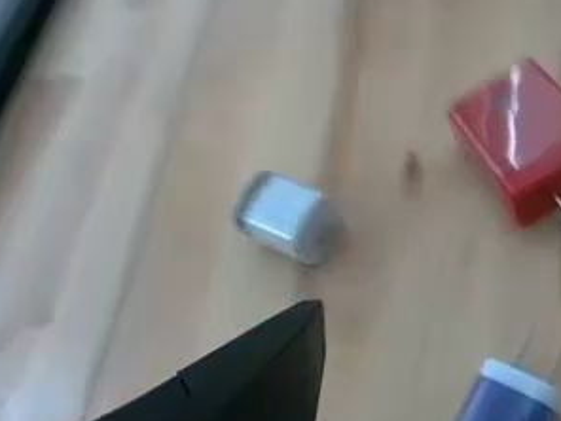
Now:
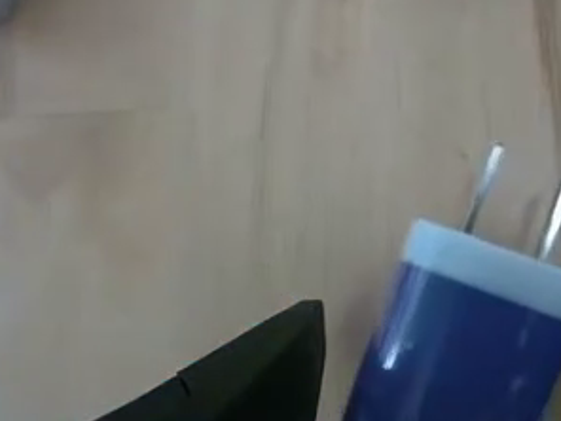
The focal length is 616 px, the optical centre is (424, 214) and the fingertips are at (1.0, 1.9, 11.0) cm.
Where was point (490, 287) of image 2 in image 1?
[517, 388]
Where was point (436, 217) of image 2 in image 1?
[498, 358]
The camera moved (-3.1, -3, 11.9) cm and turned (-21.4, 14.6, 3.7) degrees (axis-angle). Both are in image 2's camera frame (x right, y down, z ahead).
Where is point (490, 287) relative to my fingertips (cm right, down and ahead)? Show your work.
Same point in image 1: (517, 388)
Lens distortion: small
Corrected for the turn = (517, 388) rotated by (21.4, -14.6, -3.7) degrees = (360, 151)
Parallax in y = 151 - 287 = -136 px
Pixels from centre = 151 - 214 = -63 px
Depth = (focal length * move down - pixels from centre * move ahead) / parallax = (616 * (-3) - (-63) * 11.9) / (-136) = (-1848 - (-749.7)) / (-136) = -1098.3 / (-136) = 8.1 cm
Right of the camera = (x - centre x) * depth / focal length = (490 - 424) * 8.1 / 616 = 0.9 cm
Down from the camera = (y - centre y) * depth / focal length = (287 - 214) * 8.1 / 616 = 1.0 cm
Offset = (right, down, depth) - fingertips = (0.9, 1.0, 8.1) - (1.0, 1.9, 11.0) = (-0.1, -0.9, -2.9) cm
Would the fingertips close on that exact spot? no
